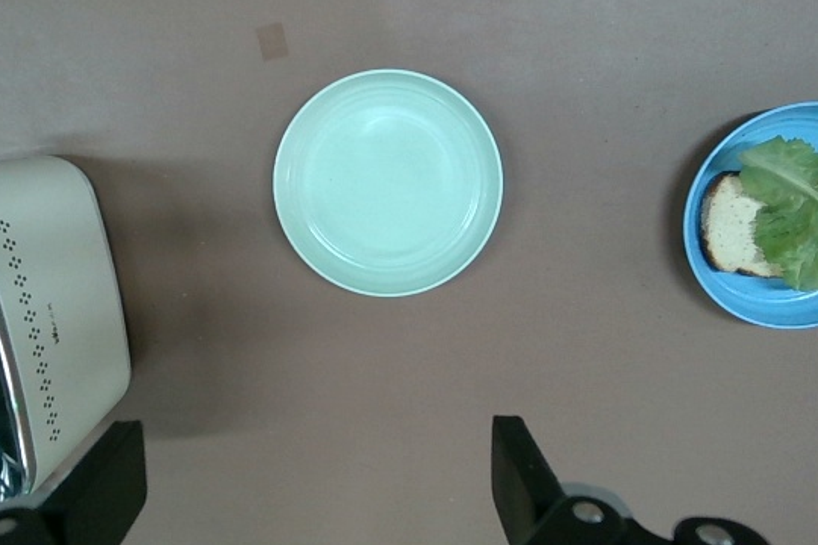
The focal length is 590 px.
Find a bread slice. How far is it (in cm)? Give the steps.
Pixel: (729, 211)
Edges: (718, 176), (744, 273)
Size in the image = √((744 − 718)² + (273 − 176)²) = 100 px
True size ≈ 9.0 cm
Distance = focal length × true size / size in the image = 590 × 9.0 / 100 = 53.1 cm
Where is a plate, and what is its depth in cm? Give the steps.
Pixel: (387, 165)
Edges: (273, 183), (502, 183)
Size in the image = 502 − 273 = 229 px
True size ≈ 19.9 cm
Distance = focal length × true size / size in the image = 590 × 19.9 / 229 = 51.3 cm
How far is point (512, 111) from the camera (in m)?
0.52
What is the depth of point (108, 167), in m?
0.54
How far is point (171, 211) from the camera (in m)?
0.55
